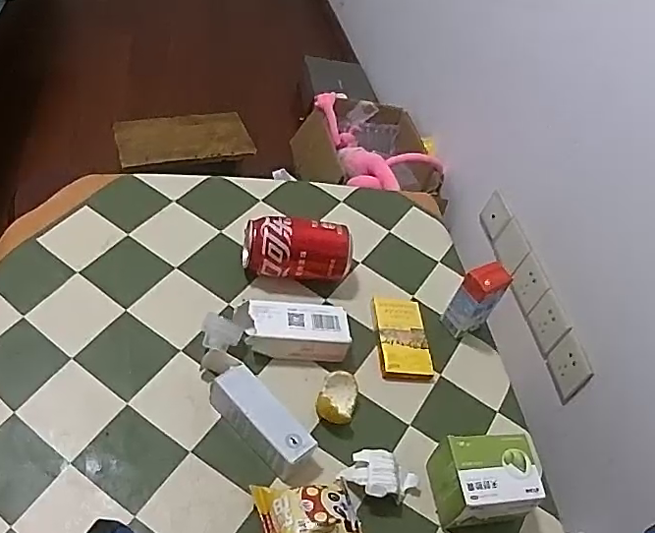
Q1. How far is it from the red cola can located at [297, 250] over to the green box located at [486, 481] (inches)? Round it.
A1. Roughly 12 inches in a straight line.

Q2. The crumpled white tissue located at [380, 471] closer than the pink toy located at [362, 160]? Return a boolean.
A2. true

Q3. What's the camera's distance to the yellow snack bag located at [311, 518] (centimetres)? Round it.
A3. Roughly 45 centimetres.

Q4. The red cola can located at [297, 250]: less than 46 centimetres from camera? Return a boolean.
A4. false

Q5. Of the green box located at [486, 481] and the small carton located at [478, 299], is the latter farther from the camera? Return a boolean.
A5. true

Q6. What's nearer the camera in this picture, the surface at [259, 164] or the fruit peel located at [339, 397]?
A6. The fruit peel located at [339, 397], I think.

